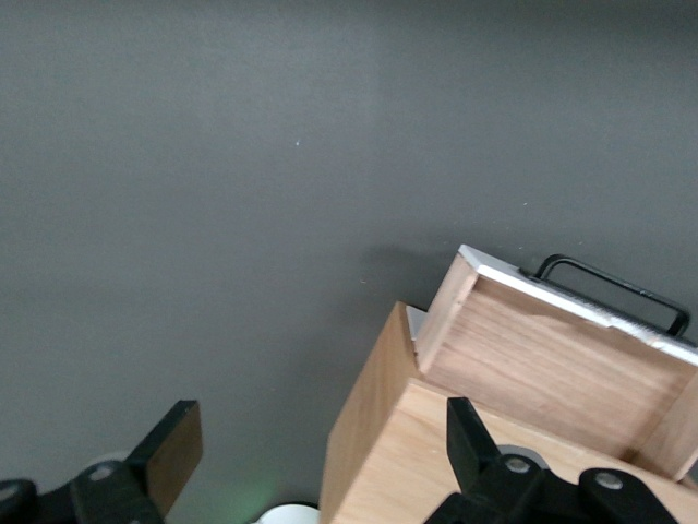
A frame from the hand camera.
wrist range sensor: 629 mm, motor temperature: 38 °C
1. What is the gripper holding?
Nothing
2. For my depth test, please say which of the spot at pixel x=48, y=340 and the spot at pixel x=604, y=401 is the farther object.
The spot at pixel x=48, y=340.
3. Give me the direct distance from the spot at pixel x=665, y=338 to the open drawer at x=556, y=360.
Approx. 0.108 metres.
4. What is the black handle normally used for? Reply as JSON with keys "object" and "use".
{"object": "black handle", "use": "pulling a drawer open and pushing it closed"}
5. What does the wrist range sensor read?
629 mm
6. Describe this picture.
Two black gripper fingers with brown pads are seen above a grey surface, near a light wooden box with an open, empty drawer that has a black handle.
7. How far away does the spot at pixel x=665, y=338 sit from the point where this was shot?
Approx. 0.407 metres.
8. How far does the camera sit from the open drawer at x=556, y=360?
Approx. 0.480 metres.
